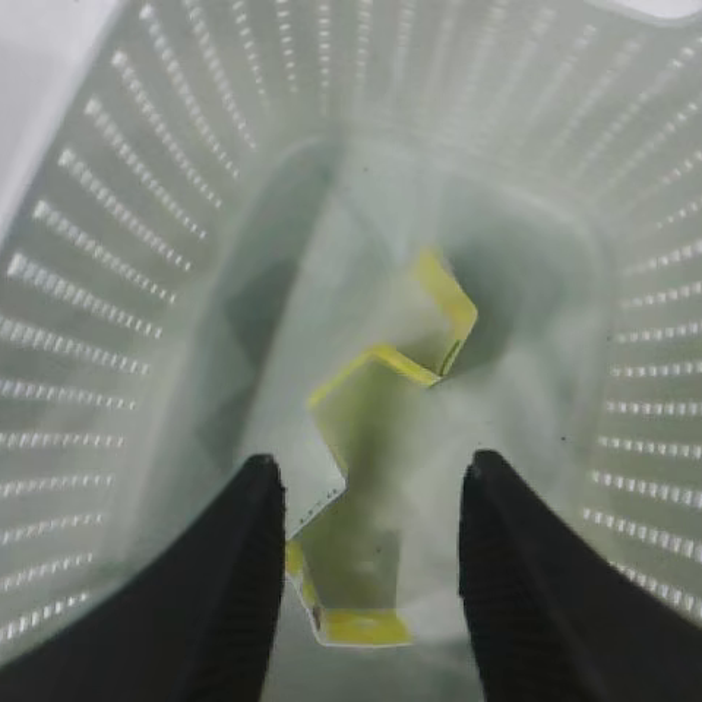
Along the tool's pointing axis, how far past the tip is the waste paper located at (379, 435)? Answer in centimeters. Spell it out.
eight centimetres
